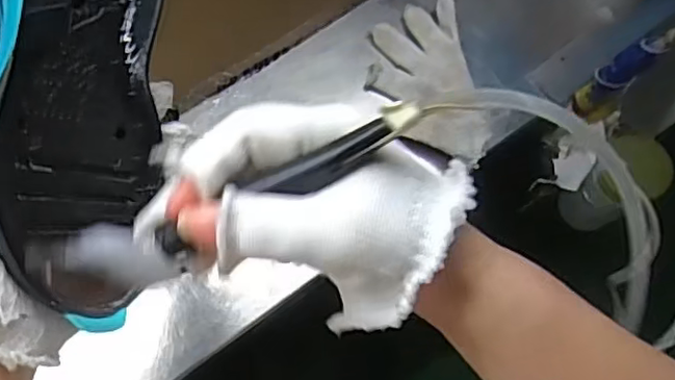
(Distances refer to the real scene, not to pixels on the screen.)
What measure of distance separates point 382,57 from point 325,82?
0.068 metres

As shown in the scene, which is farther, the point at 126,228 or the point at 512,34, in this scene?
the point at 512,34

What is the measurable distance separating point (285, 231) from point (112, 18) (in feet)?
0.477

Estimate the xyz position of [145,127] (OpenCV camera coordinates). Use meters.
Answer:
(-0.094, -0.030, 0.310)

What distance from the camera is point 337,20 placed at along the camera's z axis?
0.722 meters

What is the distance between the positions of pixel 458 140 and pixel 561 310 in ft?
1.371

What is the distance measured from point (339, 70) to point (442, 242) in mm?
489

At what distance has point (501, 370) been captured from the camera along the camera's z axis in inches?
11.19

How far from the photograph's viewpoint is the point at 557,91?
2.374 feet

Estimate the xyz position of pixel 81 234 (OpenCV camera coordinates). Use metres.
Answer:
(-0.103, 0.018, 0.252)

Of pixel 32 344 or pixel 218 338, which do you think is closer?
pixel 32 344

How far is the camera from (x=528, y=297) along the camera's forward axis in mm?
263

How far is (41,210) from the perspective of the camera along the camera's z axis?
288 mm

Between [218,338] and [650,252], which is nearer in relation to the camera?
[650,252]

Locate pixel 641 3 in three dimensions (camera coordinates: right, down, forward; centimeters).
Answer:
(34.9, -21.4, 80.5)

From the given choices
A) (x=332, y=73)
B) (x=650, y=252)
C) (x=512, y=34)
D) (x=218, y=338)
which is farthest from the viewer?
(x=512, y=34)

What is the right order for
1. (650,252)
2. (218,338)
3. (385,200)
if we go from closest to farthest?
(385,200)
(650,252)
(218,338)

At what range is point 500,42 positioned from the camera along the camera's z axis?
0.770 metres

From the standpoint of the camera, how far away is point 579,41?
0.773m

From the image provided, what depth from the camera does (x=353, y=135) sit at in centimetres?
24.9

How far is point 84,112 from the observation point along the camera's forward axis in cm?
29.9

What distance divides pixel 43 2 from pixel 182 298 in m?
0.375

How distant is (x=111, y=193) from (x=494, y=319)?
185 millimetres
